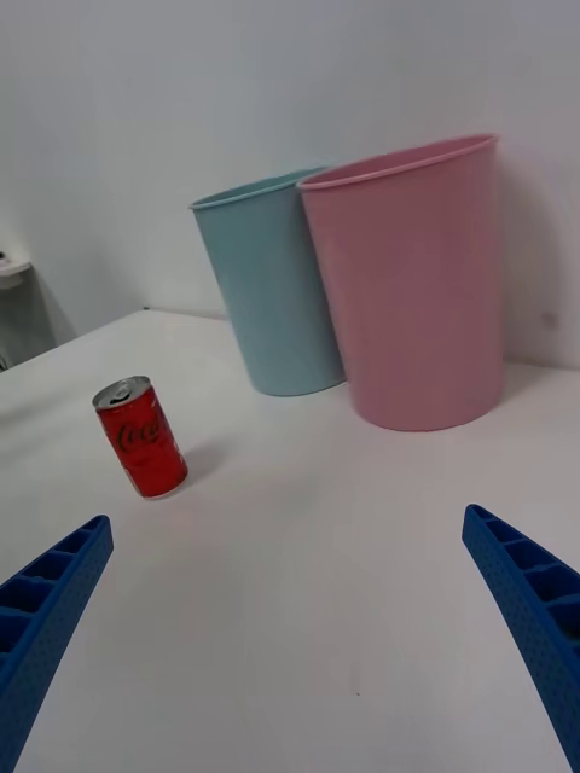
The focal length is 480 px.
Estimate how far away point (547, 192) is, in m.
0.40
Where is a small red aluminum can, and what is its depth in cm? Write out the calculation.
Location: (133, 419)
Opposite edges: (117, 382), (165, 492)
Size in pixels = sqrt((165 - 117)**2 + (492 - 382)**2) = 120 px
Physical size ~ 10.9 cm
Distance = focal length * physical size / size in pixels = 480 * 10.9 / 120 = 43.6 cm
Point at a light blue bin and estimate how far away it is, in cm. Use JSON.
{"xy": [262, 256], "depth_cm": 46.8}
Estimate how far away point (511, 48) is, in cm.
37.1
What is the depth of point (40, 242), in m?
1.42
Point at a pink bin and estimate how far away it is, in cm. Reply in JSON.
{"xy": [411, 274], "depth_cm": 36.1}
